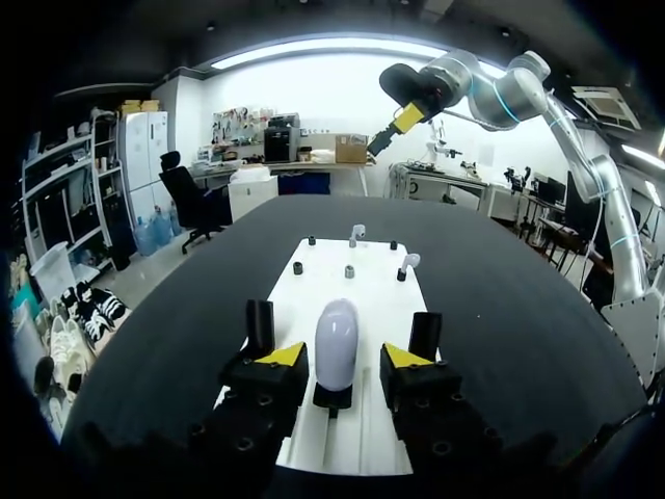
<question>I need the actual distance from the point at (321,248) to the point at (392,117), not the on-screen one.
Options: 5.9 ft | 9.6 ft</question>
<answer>9.6 ft</answer>
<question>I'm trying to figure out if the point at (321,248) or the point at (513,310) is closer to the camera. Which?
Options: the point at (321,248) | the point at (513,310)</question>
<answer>the point at (513,310)</answer>
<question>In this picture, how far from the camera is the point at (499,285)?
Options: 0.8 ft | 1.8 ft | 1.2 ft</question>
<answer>0.8 ft</answer>
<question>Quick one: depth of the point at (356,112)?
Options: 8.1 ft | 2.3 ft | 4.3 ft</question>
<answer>8.1 ft</answer>
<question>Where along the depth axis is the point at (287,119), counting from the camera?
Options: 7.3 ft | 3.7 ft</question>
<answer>7.3 ft</answer>
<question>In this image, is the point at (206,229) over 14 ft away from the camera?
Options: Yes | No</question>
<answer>No</answer>
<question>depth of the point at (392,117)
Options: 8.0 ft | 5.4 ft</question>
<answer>8.0 ft</answer>
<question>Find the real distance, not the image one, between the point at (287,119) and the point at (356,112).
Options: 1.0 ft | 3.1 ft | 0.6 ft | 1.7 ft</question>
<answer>3.1 ft</answer>
